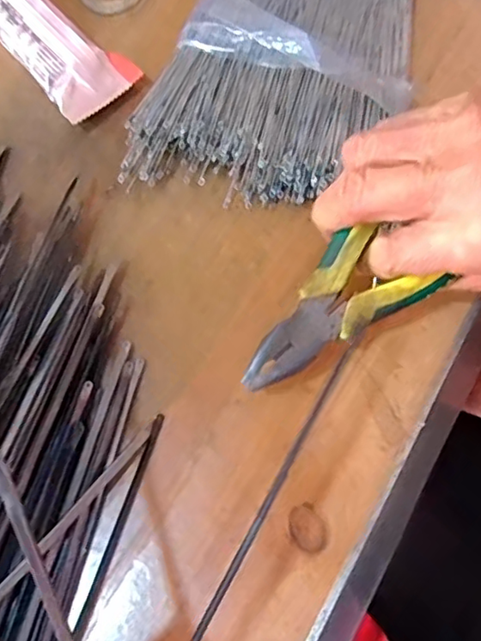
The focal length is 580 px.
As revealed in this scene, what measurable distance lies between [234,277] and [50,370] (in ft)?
0.343

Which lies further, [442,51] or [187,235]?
[442,51]

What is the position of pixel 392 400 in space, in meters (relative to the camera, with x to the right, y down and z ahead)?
(0.074, 0.039, 0.286)

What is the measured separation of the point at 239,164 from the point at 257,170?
1.1 centimetres

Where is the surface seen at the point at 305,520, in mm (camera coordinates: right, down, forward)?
(30, 91, 270)

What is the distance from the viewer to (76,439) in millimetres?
273

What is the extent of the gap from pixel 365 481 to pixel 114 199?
0.200 meters

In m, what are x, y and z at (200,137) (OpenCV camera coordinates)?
(-0.022, -0.101, 0.316)

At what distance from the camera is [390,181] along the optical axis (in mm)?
225

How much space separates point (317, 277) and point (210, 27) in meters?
0.171

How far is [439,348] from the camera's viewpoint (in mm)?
287

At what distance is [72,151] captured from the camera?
337 mm

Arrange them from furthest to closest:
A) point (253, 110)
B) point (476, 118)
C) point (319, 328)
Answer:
point (253, 110), point (319, 328), point (476, 118)

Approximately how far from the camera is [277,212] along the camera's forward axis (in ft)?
1.045

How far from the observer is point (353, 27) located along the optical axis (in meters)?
0.338

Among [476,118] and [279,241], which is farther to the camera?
[279,241]

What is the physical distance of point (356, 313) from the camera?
254mm

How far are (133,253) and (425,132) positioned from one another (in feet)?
0.529

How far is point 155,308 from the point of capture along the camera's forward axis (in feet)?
1.000

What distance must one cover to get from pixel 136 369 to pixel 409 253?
0.466 ft

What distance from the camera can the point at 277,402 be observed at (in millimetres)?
291

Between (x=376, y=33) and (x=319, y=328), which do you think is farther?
(x=376, y=33)

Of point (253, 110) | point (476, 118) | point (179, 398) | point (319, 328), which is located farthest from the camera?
point (253, 110)
